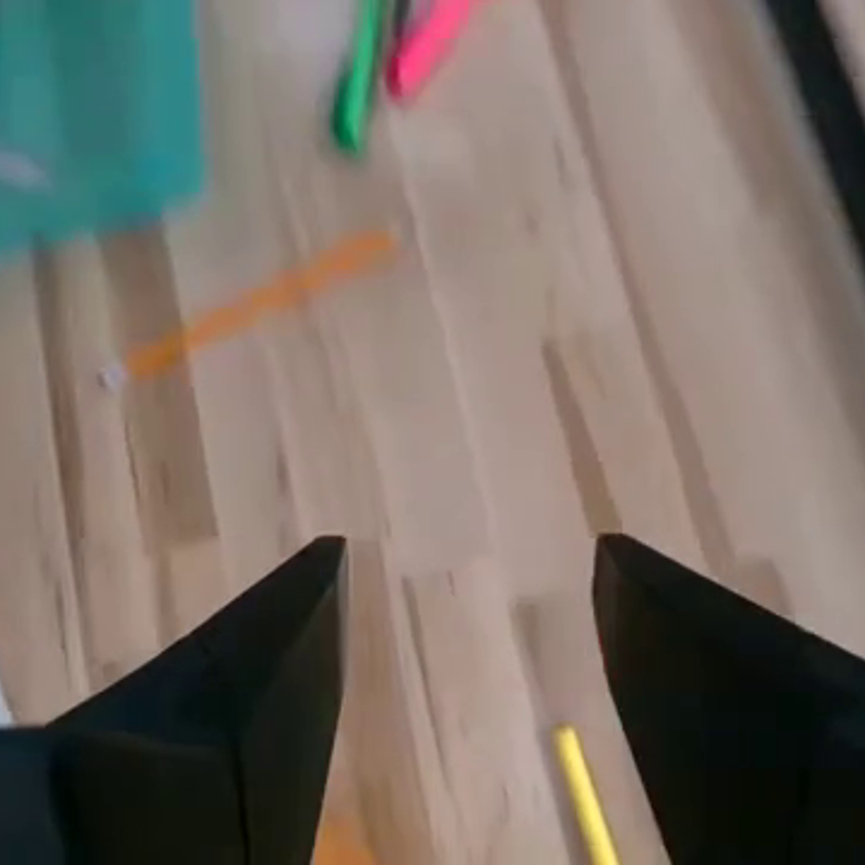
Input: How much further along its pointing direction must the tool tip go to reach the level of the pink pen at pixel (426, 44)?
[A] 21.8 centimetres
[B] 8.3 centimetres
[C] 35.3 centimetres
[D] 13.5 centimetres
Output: [C]
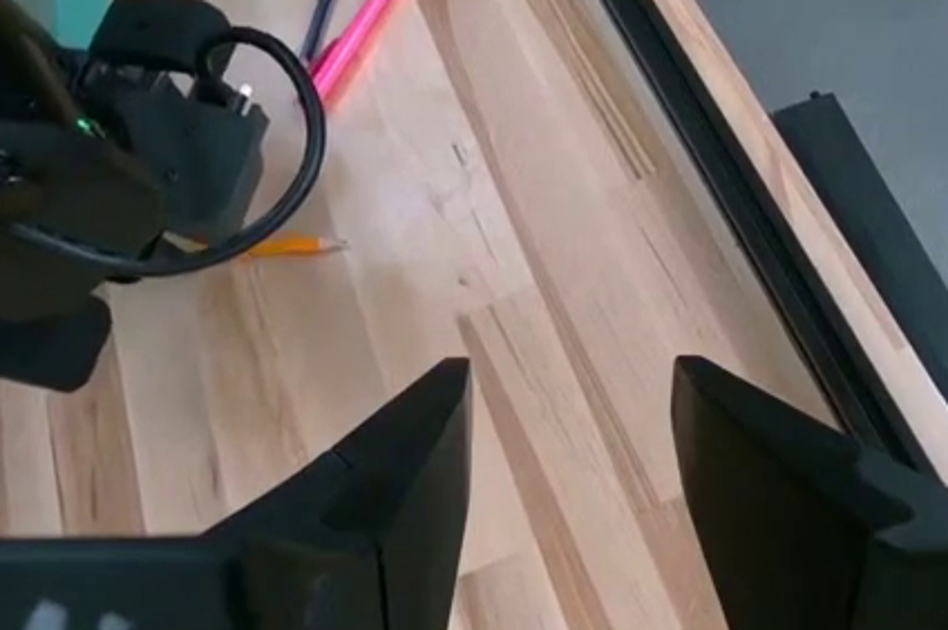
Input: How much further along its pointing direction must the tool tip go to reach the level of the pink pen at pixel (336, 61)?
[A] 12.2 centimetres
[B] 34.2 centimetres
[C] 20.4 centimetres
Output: [B]
